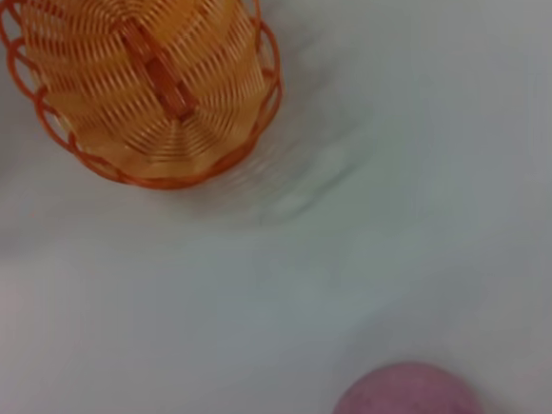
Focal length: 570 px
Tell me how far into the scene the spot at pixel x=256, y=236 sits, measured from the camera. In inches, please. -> 11.6 inches
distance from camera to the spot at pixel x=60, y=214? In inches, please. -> 12.1 inches
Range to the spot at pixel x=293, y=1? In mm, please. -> 340 millimetres
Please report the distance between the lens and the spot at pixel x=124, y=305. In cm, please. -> 28.9 centimetres
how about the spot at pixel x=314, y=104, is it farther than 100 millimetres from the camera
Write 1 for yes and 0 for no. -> 1
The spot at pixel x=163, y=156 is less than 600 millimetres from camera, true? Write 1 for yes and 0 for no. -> 1
